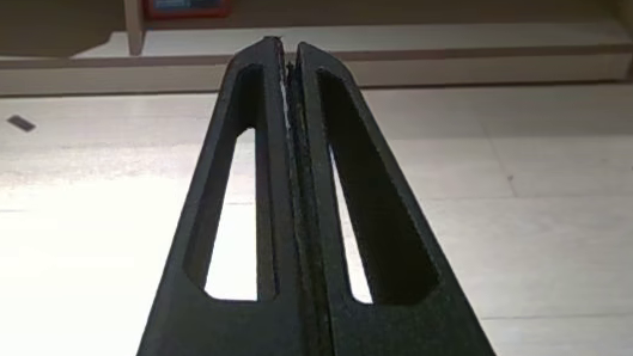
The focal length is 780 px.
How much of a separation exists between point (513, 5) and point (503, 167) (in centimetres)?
34.0

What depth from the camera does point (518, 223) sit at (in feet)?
3.517

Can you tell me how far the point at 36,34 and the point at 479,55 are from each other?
70.2 centimetres

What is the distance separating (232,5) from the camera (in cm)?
128.4

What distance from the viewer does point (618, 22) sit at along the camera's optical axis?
131.4 cm

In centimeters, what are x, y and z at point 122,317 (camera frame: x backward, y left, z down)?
(-90.4, 22.6, 16.0)

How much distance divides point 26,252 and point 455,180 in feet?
1.925

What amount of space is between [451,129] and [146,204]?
47.3cm

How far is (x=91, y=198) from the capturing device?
1038 millimetres

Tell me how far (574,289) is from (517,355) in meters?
0.135

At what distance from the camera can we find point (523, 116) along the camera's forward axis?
124.1 cm

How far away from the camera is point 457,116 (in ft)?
4.033

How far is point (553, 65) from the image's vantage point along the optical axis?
1.279m

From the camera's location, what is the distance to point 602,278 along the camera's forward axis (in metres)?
1.015

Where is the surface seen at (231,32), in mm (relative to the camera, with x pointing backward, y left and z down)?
(-1225, 136, -234)

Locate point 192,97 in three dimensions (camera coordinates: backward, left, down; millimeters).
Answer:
(-1217, 198, -130)

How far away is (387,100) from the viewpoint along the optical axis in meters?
1.241

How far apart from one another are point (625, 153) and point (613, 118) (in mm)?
82
